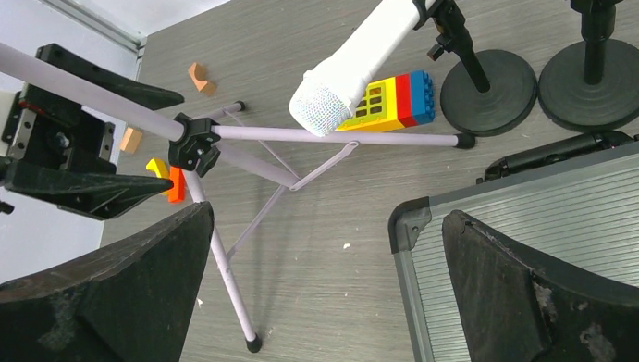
Measured from the camera, point [535, 98] is 46 cm away.
Measured from the camera, point [14, 66] is 28 cm away.
Measured from the camera, point [337, 68] is 30 cm away.
